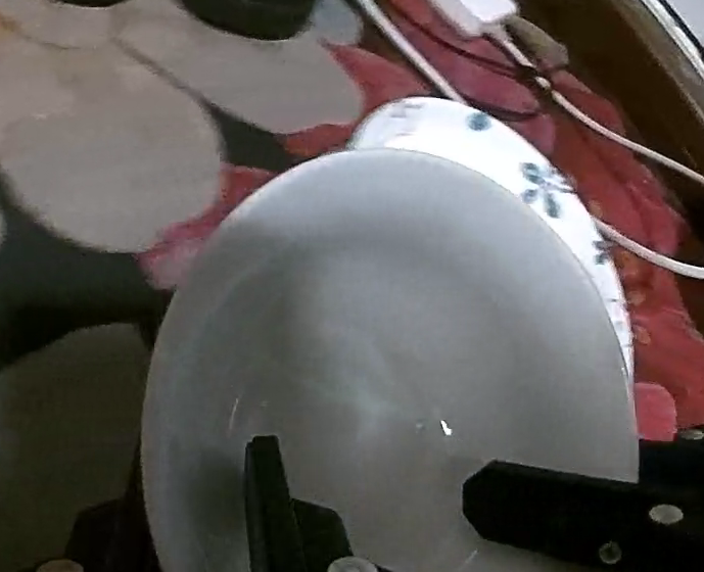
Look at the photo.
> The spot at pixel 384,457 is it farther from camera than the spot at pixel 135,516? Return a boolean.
True
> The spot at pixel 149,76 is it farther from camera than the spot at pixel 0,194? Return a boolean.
True
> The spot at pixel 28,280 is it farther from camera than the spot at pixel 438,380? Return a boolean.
True
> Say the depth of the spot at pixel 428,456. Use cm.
Somewhere near 15.3 centimeters.
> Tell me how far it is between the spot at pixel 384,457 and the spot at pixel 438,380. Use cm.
Roughly 2.3 centimeters.
